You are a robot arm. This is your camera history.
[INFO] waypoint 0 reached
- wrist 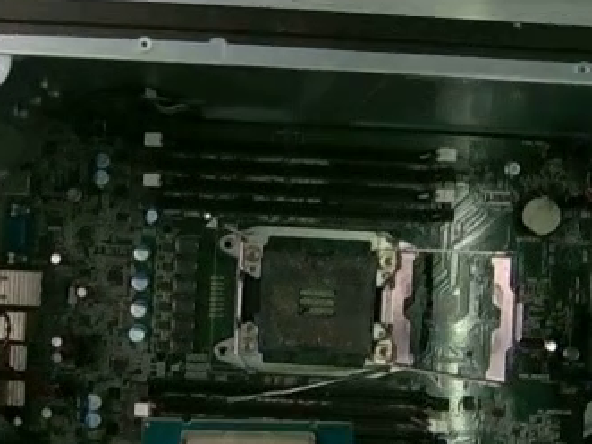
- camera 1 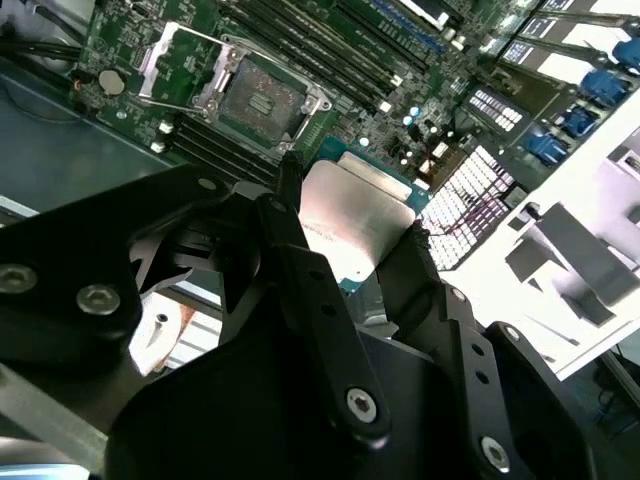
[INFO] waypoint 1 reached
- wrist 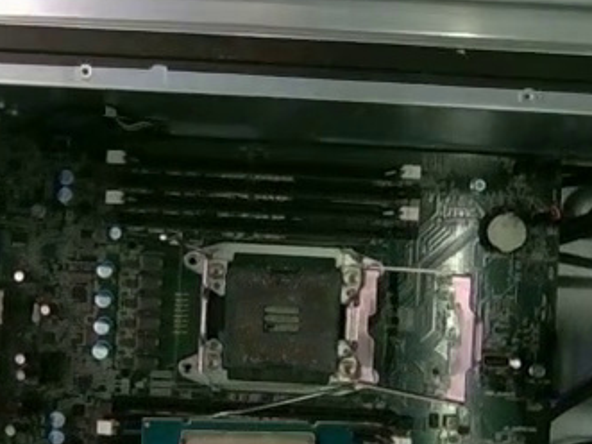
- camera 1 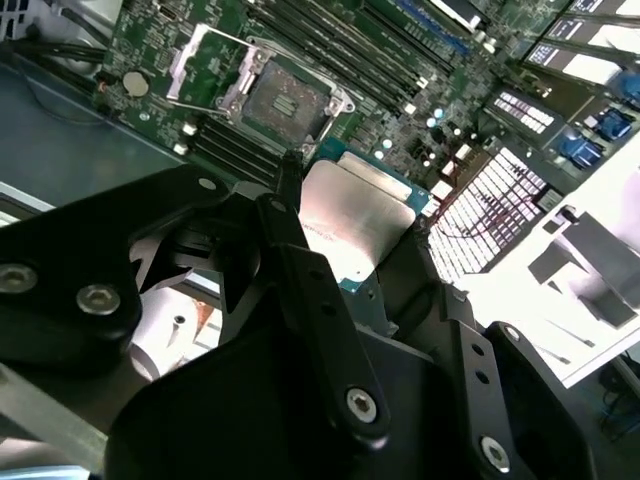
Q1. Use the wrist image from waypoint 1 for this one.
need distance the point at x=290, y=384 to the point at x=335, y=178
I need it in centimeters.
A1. Around 10.8 centimeters, point to point.

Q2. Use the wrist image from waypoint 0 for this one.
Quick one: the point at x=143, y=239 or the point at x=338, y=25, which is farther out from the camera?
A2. The point at x=143, y=239 is the farther one.

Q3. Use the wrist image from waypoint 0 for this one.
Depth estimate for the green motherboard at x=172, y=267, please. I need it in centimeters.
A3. The green motherboard at x=172, y=267 sits about 36.3 centimeters away.

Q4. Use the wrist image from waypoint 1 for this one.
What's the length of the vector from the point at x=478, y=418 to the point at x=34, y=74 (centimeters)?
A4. Roughly 28.3 centimeters.

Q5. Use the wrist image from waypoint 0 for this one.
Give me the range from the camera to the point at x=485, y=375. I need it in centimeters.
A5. Somewhere near 34.7 centimeters.

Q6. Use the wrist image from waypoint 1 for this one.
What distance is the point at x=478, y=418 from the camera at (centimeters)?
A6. Around 37.9 centimeters.

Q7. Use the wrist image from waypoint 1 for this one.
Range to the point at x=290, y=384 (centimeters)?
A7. Approximately 36.6 centimeters.

